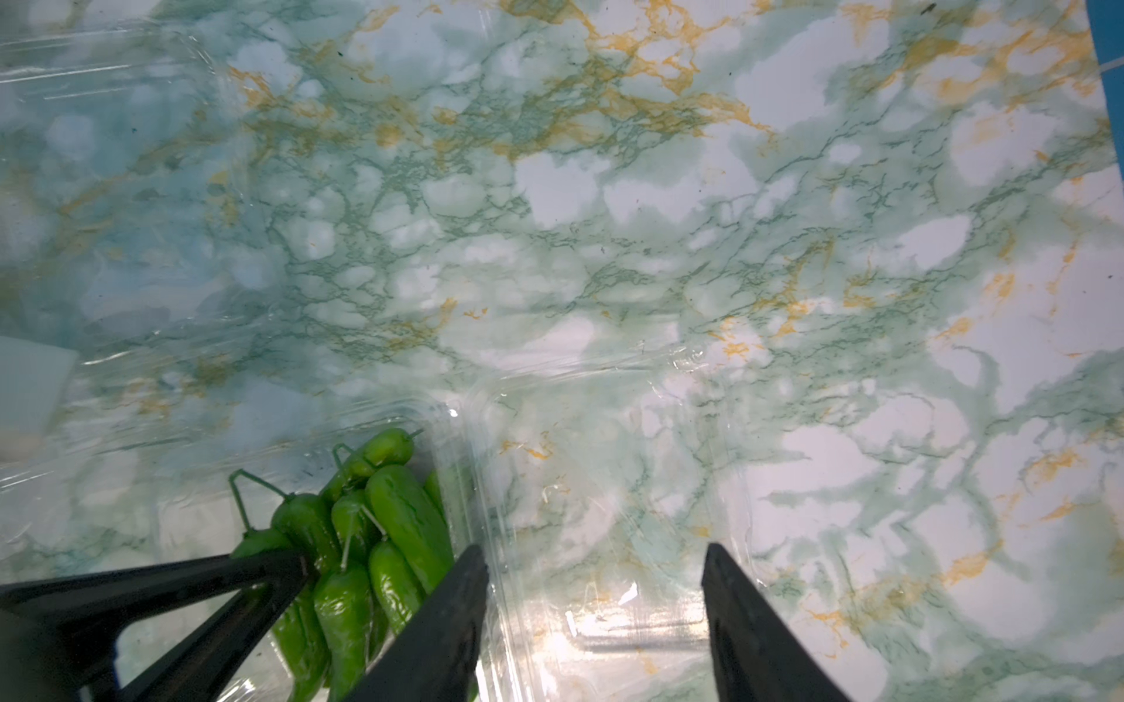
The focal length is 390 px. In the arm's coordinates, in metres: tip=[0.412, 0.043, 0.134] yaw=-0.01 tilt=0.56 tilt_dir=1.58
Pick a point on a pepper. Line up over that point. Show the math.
Pepper: pixel (404, 510)
Spot straight below the gripper: (583, 466)
Offset right in the image ≈ -0.086 m
Offset up in the image ≈ -0.016 m
Image right, in the arm's axes = (cos(yaw), sin(yaw)) = (cos(-0.01), sin(-0.01)) = (1.000, -0.010)
Image up, in the arm's axes = (-sin(yaw), cos(yaw)) = (0.010, 1.000)
Move = offset right * image right + offset up * image up = -0.086 * (1.000, -0.010) + (-0.016) * (0.010, 1.000) = (-0.086, -0.015) m
Target = tip + move = (0.412, 0.043) + (-0.086, -0.015) = (0.326, 0.028) m
Length of the move = sqrt((-0.086)^2 + (-0.015)^2) = 0.087 m
Lined up already (within 0.02 m)? 0.087 >= 0.02, so no
